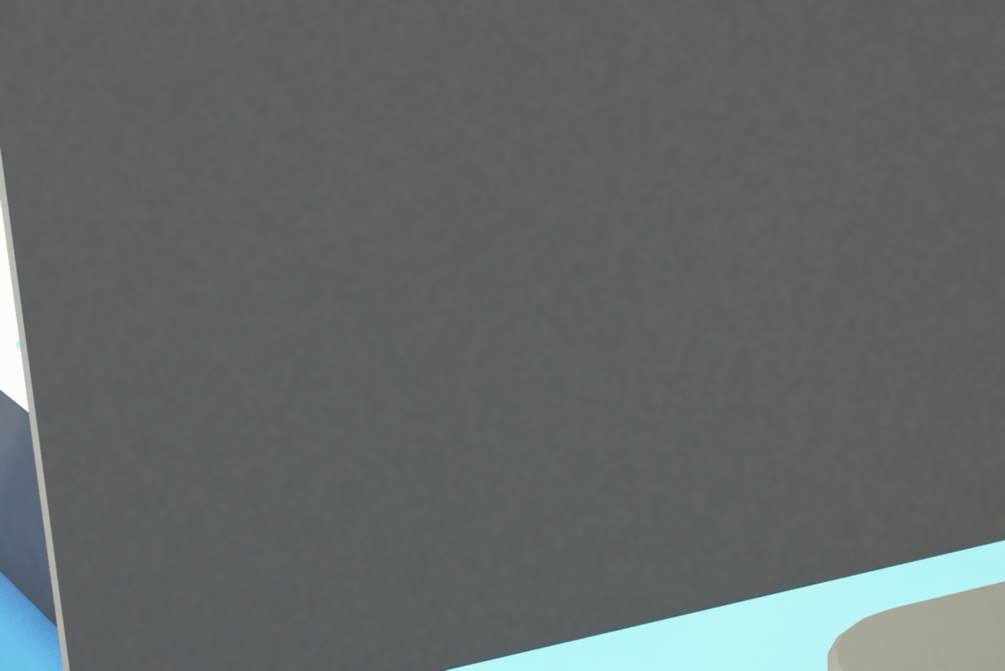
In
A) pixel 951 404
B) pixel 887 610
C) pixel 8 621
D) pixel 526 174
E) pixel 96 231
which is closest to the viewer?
pixel 96 231

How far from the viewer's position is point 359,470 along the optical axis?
0.325 meters

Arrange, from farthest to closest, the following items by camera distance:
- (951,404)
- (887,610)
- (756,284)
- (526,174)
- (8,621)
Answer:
(8,621) → (887,610) → (951,404) → (756,284) → (526,174)

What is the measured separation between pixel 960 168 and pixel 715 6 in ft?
0.178

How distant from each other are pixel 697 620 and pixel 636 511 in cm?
16.5

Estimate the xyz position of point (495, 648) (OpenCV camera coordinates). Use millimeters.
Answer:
(-1, 50, 345)

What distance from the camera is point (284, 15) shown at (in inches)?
11.71

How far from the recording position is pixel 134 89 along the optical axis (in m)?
0.293

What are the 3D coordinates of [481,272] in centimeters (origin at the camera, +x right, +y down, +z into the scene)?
(-0.3, -0.9, 32.2)

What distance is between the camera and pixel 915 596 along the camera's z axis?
51.1 centimetres

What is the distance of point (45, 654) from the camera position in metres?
2.059

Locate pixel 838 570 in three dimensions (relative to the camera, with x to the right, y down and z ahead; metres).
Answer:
(0.057, 0.040, 0.365)

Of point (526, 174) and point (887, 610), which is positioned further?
point (887, 610)

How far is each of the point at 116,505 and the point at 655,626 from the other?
0.707 feet

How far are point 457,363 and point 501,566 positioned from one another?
0.119ft

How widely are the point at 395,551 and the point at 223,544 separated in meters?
0.028

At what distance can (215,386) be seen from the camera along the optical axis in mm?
312

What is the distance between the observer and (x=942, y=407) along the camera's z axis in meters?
0.362

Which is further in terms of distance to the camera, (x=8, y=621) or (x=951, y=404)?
(x=8, y=621)

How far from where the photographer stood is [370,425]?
12.74 inches

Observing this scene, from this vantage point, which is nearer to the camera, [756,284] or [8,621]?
[756,284]

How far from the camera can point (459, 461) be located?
1.087ft
